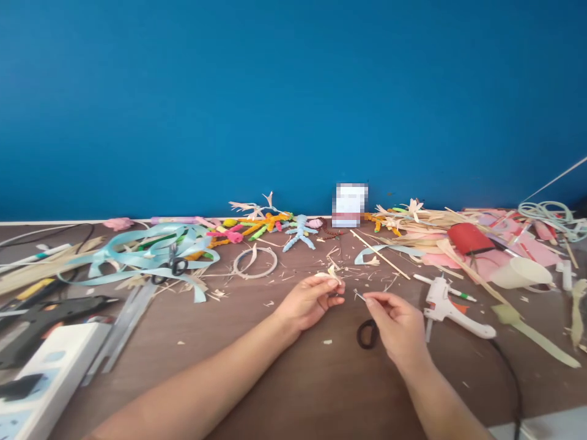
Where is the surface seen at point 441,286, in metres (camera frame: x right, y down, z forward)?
(0.283, 0.170, 0.344)

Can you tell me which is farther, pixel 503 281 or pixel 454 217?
pixel 454 217

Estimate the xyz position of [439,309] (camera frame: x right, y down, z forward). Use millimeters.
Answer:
(259, 213, 320)

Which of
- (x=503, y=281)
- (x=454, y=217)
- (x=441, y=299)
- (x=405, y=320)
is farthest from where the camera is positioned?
(x=454, y=217)

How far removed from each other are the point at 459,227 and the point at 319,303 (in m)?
0.395

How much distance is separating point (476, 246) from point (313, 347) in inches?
16.67

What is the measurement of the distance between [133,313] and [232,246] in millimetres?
200

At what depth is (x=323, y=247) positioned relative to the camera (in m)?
0.462

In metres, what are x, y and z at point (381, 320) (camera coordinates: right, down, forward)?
(0.118, 0.179, 0.253)

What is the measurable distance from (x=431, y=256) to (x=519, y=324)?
19.8 cm

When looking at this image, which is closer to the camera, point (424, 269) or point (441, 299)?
point (441, 299)

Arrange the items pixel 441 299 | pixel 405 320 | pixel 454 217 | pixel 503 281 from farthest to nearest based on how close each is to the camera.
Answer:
pixel 454 217, pixel 503 281, pixel 441 299, pixel 405 320

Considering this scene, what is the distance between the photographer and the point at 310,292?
303 millimetres

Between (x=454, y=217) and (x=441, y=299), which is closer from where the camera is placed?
(x=441, y=299)

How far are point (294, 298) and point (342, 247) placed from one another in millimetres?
205

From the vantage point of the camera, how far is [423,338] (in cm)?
23.3

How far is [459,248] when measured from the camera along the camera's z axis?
0.420 meters

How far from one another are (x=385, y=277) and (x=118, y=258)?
0.511 m

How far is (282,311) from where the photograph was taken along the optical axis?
11.85 inches

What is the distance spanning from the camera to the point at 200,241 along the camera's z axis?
1.476 feet

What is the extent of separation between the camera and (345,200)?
0.492 metres

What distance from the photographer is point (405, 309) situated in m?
0.254

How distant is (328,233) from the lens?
495 millimetres
